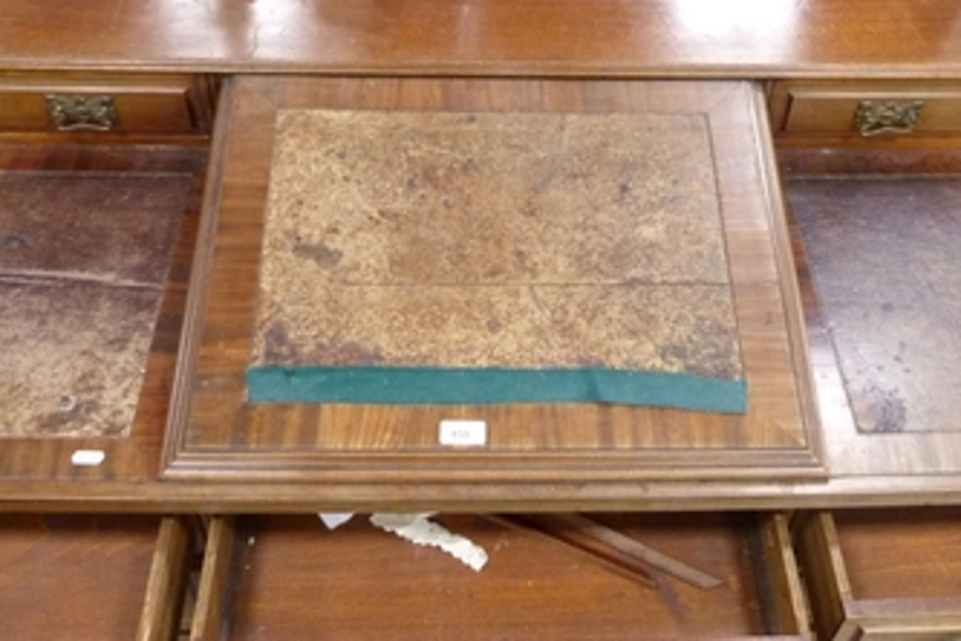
Prompt: Figure out the length of the green felt strip.
A) 0.2 metres
B) 0.5 metres
C) 0.3 metres
Response: B

Prompt: Estimate how far the green felt strip seen at 489,385 lies from the drawer front seen at 500,613 in the physical scene.
A) 2.1 metres
B) 0.3 metres
C) 1.1 metres
D) 0.5 metres
Response: B

Prompt: Tell me the actual length of the leather writing surface seen at 494,261.
A) 0.5 metres
B) 1.0 metres
Response: A

